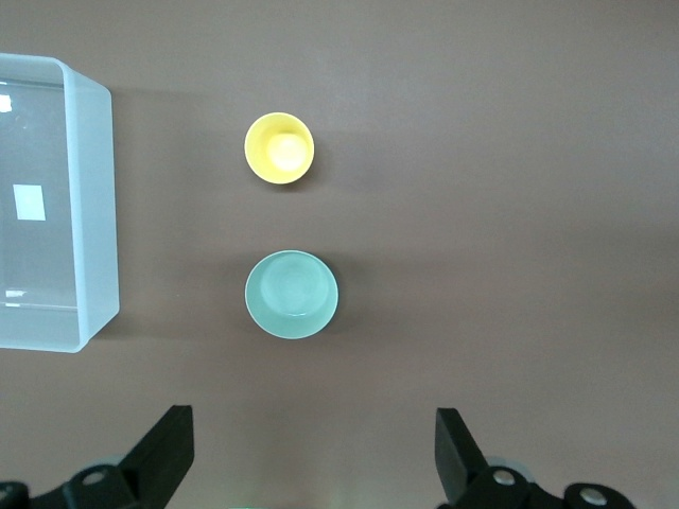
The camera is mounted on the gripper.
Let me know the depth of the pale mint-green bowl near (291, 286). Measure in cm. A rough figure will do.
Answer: 58
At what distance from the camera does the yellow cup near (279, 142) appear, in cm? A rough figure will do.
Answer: 53
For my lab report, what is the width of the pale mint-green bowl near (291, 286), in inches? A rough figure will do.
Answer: 5
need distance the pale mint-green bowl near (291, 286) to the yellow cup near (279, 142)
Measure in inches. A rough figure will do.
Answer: 8
